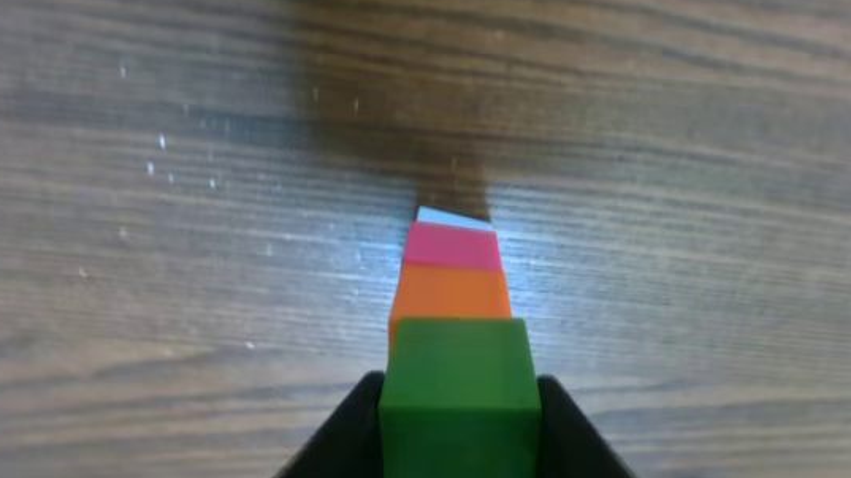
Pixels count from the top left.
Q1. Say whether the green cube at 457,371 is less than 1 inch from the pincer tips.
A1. Yes

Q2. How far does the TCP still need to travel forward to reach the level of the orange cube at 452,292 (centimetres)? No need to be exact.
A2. 3 centimetres

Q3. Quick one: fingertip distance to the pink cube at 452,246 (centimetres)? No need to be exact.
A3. 6 centimetres

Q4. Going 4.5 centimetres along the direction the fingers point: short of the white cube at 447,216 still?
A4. Yes

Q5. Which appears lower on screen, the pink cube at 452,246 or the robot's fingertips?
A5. The robot's fingertips

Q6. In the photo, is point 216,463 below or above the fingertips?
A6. Below

